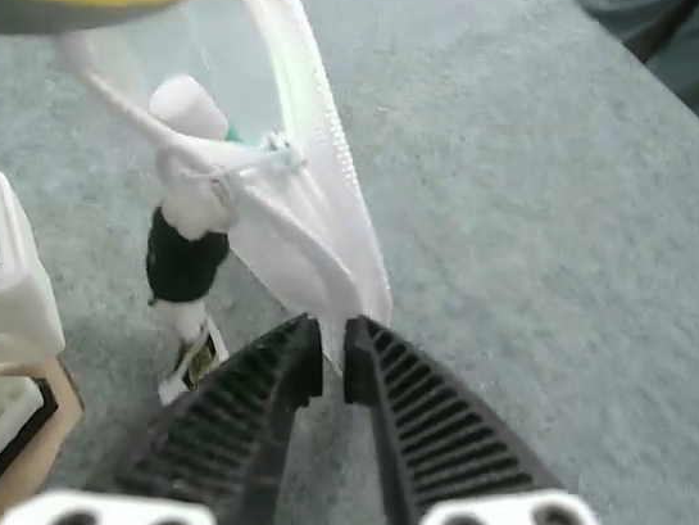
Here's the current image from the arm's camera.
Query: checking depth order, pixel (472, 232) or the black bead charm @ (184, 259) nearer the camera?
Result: the black bead charm @ (184, 259)
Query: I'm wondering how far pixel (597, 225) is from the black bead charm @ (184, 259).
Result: 0.305 m
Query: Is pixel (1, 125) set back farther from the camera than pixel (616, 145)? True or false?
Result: false
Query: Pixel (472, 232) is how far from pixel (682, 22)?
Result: 0.713 m
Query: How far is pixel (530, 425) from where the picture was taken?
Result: 0.309 m
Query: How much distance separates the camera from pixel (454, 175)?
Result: 0.388 m
